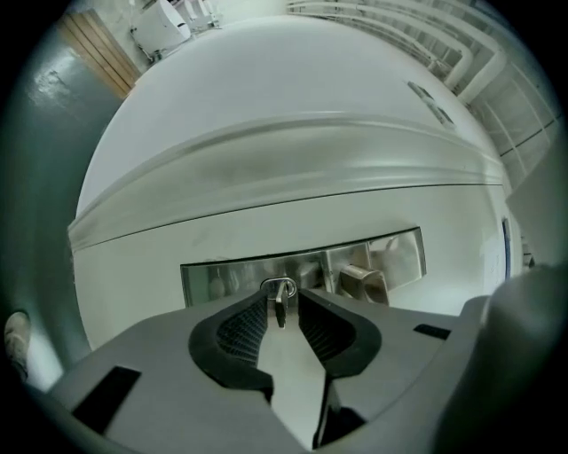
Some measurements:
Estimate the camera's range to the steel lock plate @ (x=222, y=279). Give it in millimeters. 141 millimeters from the camera.
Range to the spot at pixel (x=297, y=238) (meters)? Depth: 0.147 meters.
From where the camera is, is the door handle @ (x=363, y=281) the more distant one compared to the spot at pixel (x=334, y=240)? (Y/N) N
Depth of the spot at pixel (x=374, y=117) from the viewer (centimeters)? Roughly 14.2 centimeters from the viewpoint.
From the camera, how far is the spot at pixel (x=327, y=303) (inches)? It's roughly 2.7 inches from the lens.
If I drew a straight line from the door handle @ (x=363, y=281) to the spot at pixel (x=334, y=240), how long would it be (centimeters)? ~6.4 centimeters
